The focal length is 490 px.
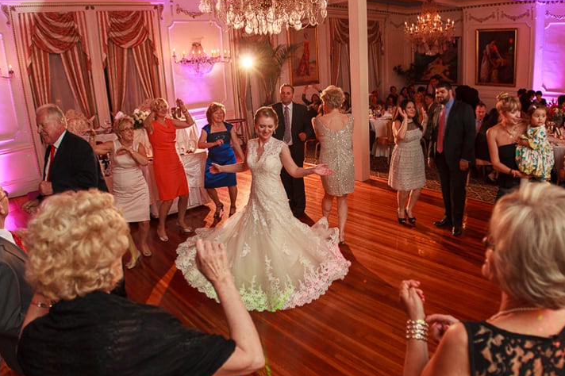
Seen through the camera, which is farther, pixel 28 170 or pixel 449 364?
pixel 28 170

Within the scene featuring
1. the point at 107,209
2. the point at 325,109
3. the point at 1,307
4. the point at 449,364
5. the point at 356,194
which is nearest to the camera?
the point at 449,364

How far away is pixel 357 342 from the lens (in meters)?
3.38

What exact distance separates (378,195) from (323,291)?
2908 mm

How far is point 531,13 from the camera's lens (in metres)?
11.7

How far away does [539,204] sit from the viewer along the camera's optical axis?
1160 mm

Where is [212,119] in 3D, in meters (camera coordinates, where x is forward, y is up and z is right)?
(5.81, 0.81, -0.82)

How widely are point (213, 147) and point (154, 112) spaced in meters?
0.82

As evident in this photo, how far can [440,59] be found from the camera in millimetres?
14108

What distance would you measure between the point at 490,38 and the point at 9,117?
444 inches

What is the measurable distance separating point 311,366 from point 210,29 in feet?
27.6

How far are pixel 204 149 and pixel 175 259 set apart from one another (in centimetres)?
211

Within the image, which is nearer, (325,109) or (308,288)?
(308,288)

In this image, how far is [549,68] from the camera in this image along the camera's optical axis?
11733 mm

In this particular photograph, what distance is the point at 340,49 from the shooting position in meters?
13.2

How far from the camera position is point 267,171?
167 inches

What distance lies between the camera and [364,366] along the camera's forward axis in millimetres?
3101

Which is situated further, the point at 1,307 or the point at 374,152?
the point at 374,152

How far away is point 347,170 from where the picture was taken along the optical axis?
5144 mm

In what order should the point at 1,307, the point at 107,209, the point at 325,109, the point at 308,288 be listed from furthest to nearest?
the point at 325,109 → the point at 308,288 → the point at 1,307 → the point at 107,209

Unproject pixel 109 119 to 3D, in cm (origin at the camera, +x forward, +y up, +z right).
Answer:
(907, 124, -312)

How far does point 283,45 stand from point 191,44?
219cm

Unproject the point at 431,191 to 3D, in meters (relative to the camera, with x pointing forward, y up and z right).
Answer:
(6.73, -0.05, 2.10)
